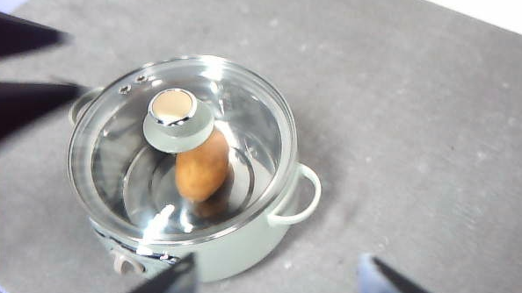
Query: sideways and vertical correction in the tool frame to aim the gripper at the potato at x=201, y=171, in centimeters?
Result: Move the gripper 8.7 cm to the left and 7.2 cm down.
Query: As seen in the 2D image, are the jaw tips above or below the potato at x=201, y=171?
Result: The jaw tips appear below the potato at x=201, y=171 in the 2D image.
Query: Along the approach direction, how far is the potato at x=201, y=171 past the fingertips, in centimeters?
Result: Around 30.1 cm to go.
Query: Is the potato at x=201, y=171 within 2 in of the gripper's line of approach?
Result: No
